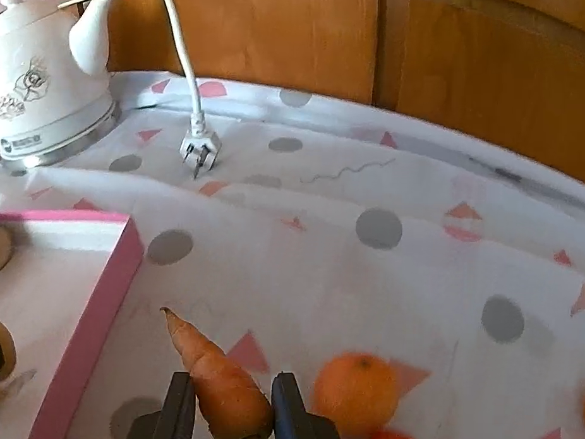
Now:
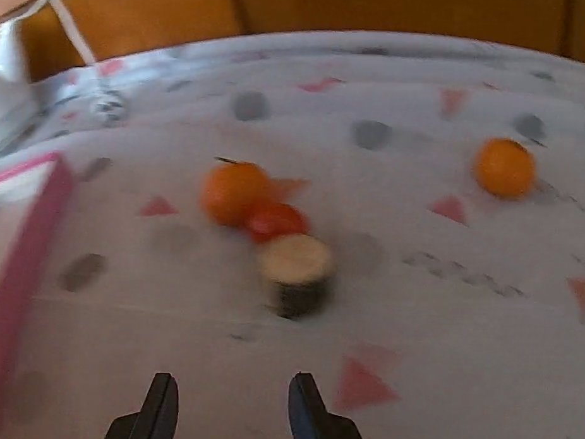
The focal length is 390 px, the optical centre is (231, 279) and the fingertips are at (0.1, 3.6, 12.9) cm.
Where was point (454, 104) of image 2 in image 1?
out of view
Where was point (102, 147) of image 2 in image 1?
[183, 216]
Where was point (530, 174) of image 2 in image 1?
out of view
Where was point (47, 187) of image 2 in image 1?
[108, 262]
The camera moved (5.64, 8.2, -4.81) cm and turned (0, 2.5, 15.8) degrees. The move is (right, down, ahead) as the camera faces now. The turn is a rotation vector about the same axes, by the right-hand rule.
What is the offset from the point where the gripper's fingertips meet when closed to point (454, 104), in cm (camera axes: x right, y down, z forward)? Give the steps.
Same point in image 1: out of view, so can't triangulate
Estimated depth ≈ 23.7 cm
Right of the camera ≈ 16.8 cm
Down from the camera ≈ -13.2 cm
From the fingertips = (right, down, depth) - fingertips = (16.8, -13.2, 23.7) - (0.1, 3.6, 12.9) = (16.7, -16.8, 10.8) cm
Would the fingertips close on that exact spot? no
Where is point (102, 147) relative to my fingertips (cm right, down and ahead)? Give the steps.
Same point in image 1: (183, 216)
Lens distortion: too large to triangulate
Estimated depth ≈ 30.9 cm
Right of the camera ≈ -11.2 cm
Down from the camera ≈ -11.3 cm
From the fingertips = (right, down, depth) - fingertips = (-11.2, -11.3, 30.9) - (0.1, 3.6, 12.9) = (-11.3, -14.9, 18.0) cm
Would the fingertips close on that exact spot? no
